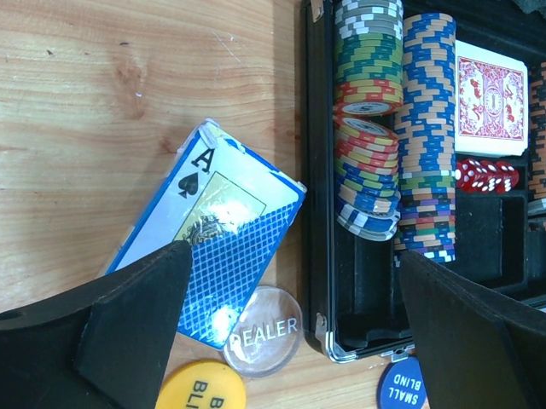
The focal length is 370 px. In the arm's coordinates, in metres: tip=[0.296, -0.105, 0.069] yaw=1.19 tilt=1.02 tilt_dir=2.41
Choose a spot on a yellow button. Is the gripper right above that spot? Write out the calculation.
Yellow button: at (200, 387)
Spot straight below the gripper: (256, 248)
Offset right in the picture: about -0.021 m
Offset up in the picture: about -0.072 m
Picture right, in the arm's axes = (cos(yaw), sin(yaw)) = (cos(1.19), sin(1.19)) = (0.372, 0.928)
Picture up, in the arm's axes = (-sin(yaw), cos(yaw)) = (-0.928, 0.372)
Move = offset right * picture right + offset up * picture up = -0.021 * (0.372, 0.928) + (-0.072) * (-0.928, 0.372) = (0.059, -0.046) m
Goal = tip + move = (0.296, -0.105) + (0.059, -0.046) = (0.355, -0.151) m
Distance to move = sqrt(0.059^2 + (-0.046)^2) = 0.075 m
Lined up (within 0.02 m)? 0.075 >= 0.02, so no
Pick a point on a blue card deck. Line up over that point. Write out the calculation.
Blue card deck: at (209, 226)
Spot straight below the gripper: (256, 248)
Offset right in the picture: about -0.025 m
Offset up in the picture: about 0.011 m
Picture right, in the arm's axes = (cos(yaw), sin(yaw)) = (cos(1.19), sin(1.19)) = (0.372, 0.928)
Picture up, in the arm's axes = (-sin(yaw), cos(yaw)) = (-0.928, 0.372)
Move = offset right * picture right + offset up * picture up = -0.025 * (0.372, 0.928) + 0.011 * (-0.928, 0.372) = (-0.020, -0.019) m
Goal = tip + move = (0.296, -0.105) + (-0.020, -0.019) = (0.276, -0.124) m
Distance to move = sqrt((-0.020)^2 + (-0.019)^2) = 0.028 m
Already lined up (within 0.02 m)? 0.028 >= 0.02, so no
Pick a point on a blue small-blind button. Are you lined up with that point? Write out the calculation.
Blue small-blind button: at (398, 389)
Spot straight below the gripper: (256, 248)
Offset right in the picture: about 0.119 m
Offset up in the picture: about -0.102 m
Picture right, in the arm's axes = (cos(yaw), sin(yaw)) = (cos(1.19), sin(1.19)) = (0.372, 0.928)
Picture up, in the arm's axes = (-sin(yaw), cos(yaw)) = (-0.928, 0.372)
Move = offset right * picture right + offset up * picture up = 0.119 * (0.372, 0.928) + (-0.102) * (-0.928, 0.372) = (0.139, 0.072) m
Goal = tip + move = (0.296, -0.105) + (0.139, 0.072) = (0.435, -0.033) m
Distance to move = sqrt(0.139^2 + 0.072^2) = 0.157 m
Lined up (within 0.02 m)? 0.157 >= 0.02, so no
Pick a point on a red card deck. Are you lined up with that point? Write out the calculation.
Red card deck: at (490, 98)
Spot straight below the gripper: (256, 248)
Offset right in the picture: about 0.171 m
Offset up in the picture: about 0.104 m
Picture right, in the arm's axes = (cos(yaw), sin(yaw)) = (cos(1.19), sin(1.19)) = (0.372, 0.928)
Picture up, in the arm's axes = (-sin(yaw), cos(yaw)) = (-0.928, 0.372)
Move = offset right * picture right + offset up * picture up = 0.171 * (0.372, 0.928) + 0.104 * (-0.928, 0.372) = (-0.033, 0.197) m
Goal = tip + move = (0.296, -0.105) + (-0.033, 0.197) = (0.263, 0.092) m
Distance to move = sqrt((-0.033)^2 + 0.197^2) = 0.200 m
Lined up (within 0.02 m)? 0.200 >= 0.02, so no
